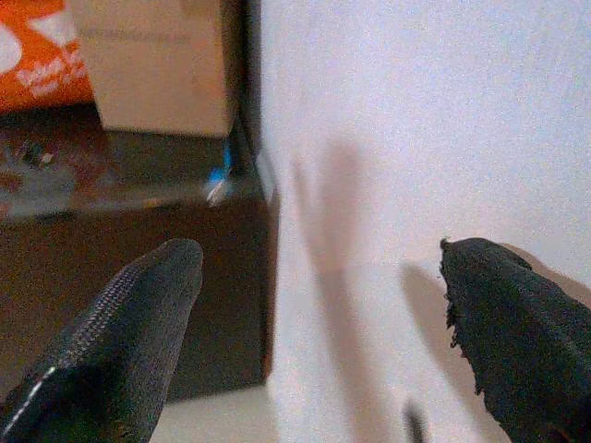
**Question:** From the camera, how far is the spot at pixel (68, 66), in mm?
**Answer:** 498 mm

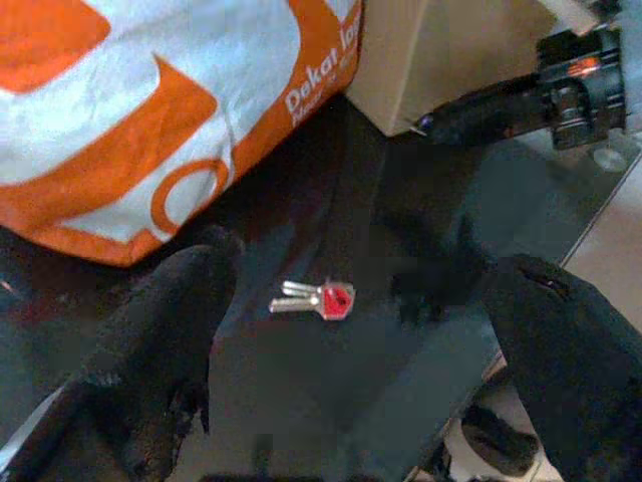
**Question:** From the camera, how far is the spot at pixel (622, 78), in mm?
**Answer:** 202 mm

